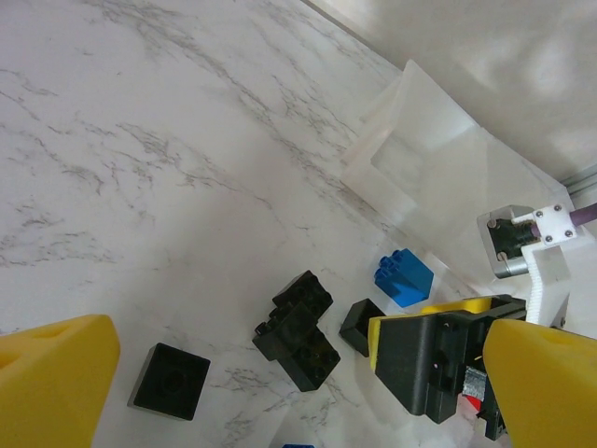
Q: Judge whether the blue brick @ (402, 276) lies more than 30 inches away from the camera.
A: No.
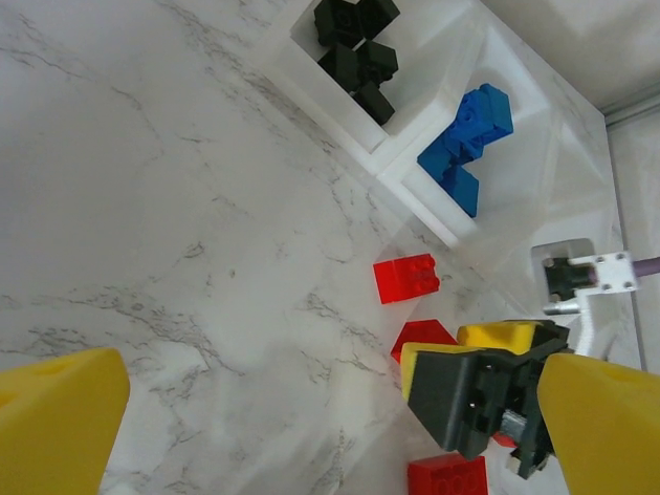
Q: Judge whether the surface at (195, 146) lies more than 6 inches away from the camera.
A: Yes.
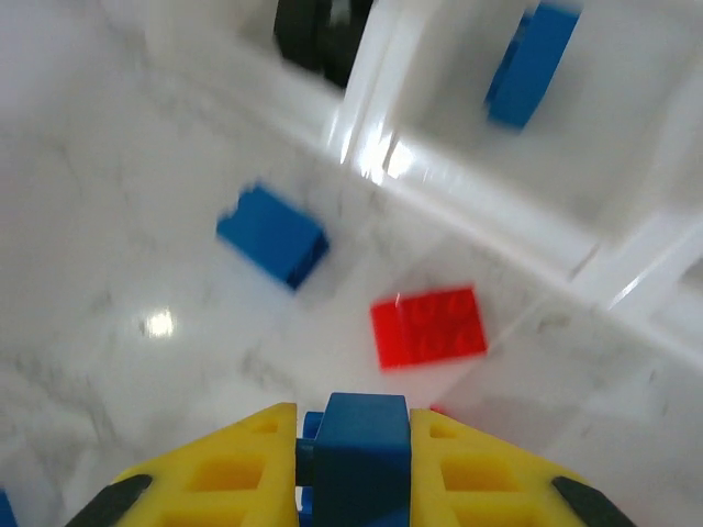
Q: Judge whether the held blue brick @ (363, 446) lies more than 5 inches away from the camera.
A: No.
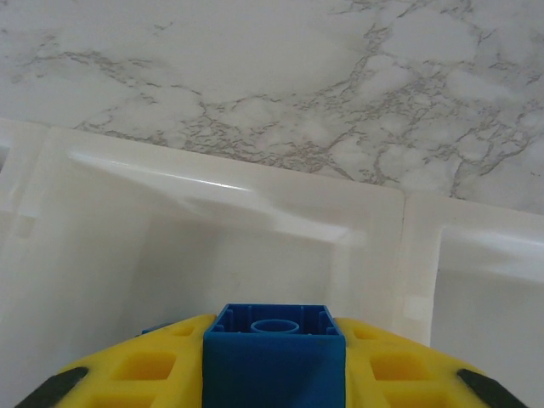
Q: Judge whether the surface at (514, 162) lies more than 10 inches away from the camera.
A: No.
